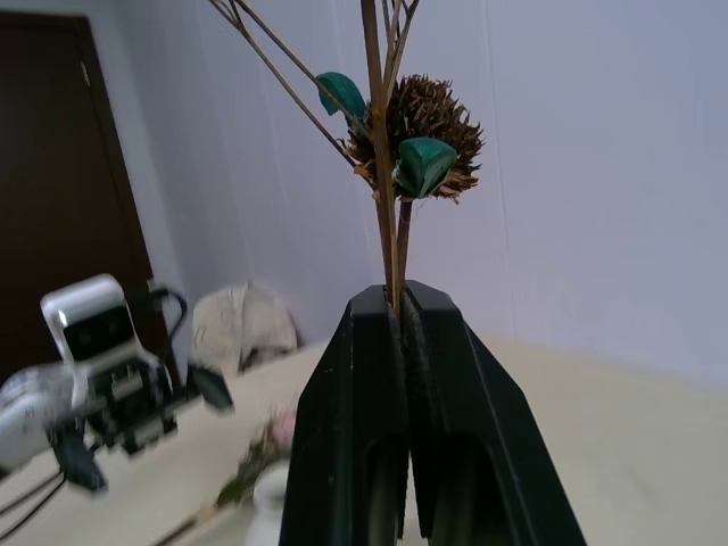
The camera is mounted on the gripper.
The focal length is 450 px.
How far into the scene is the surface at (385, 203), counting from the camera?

9.7 centimeters

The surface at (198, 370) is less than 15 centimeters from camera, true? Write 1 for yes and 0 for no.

0

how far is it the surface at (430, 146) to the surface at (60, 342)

30.2 centimeters

